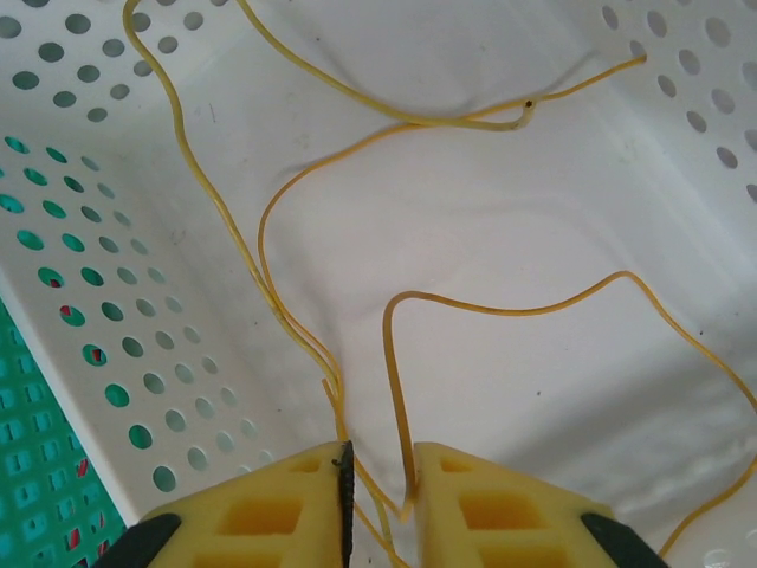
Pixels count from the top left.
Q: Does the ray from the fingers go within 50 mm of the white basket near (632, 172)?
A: no
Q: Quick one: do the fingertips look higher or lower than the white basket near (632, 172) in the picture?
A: lower
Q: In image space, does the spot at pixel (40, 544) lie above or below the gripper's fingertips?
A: below
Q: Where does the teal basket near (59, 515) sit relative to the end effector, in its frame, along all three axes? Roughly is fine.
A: left 106 mm, down 61 mm, forward 36 mm
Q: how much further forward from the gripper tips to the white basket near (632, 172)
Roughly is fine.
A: approximately 102 mm
